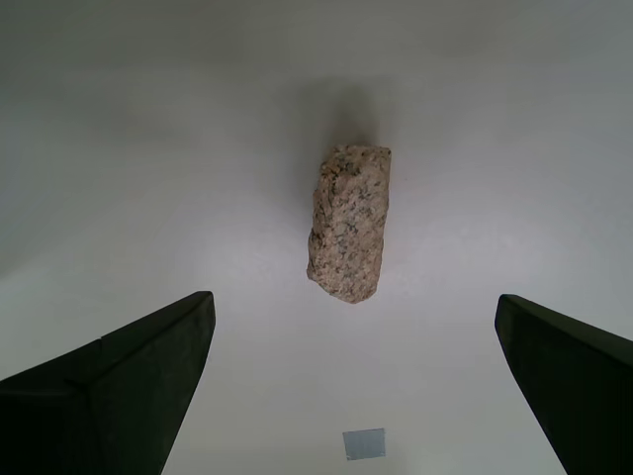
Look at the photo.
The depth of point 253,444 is 21.8 cm.
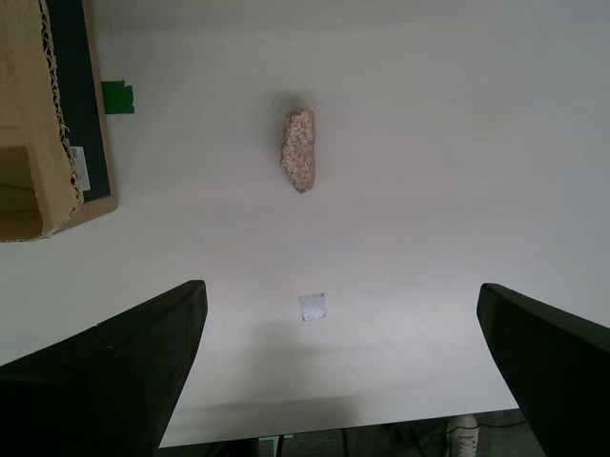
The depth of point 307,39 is 30.9 cm.
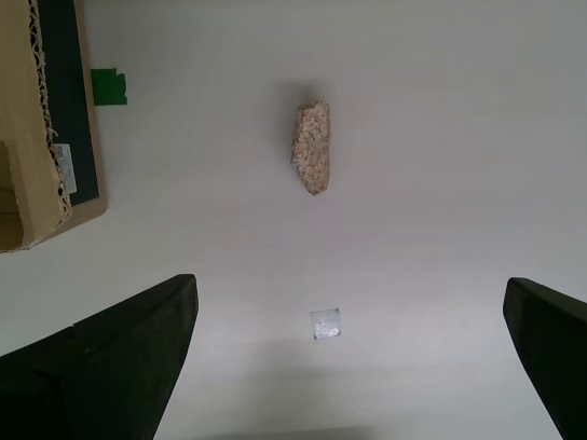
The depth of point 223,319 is 34.6 cm.
